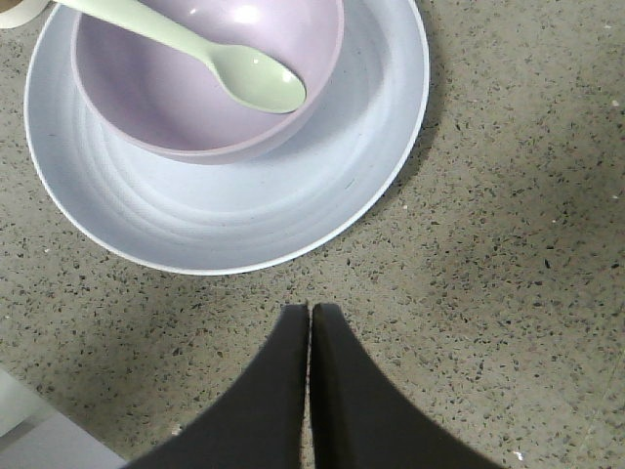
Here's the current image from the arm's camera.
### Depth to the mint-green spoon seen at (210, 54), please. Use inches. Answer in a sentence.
I'd estimate 10.1 inches.

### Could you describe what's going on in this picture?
A pale green spoon rests in a light purple bowl, which sits on a pale bluish plate. The dark tips of a gripper point in from the bottom edge, and parts of other pale objects show at the top-left and bottom-left corners.

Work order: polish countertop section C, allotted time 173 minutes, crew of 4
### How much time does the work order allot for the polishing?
173 minutes

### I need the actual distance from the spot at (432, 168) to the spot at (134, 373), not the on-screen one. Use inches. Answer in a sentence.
I get 7.7 inches.

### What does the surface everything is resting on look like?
Speckled greyish-beige, like stone

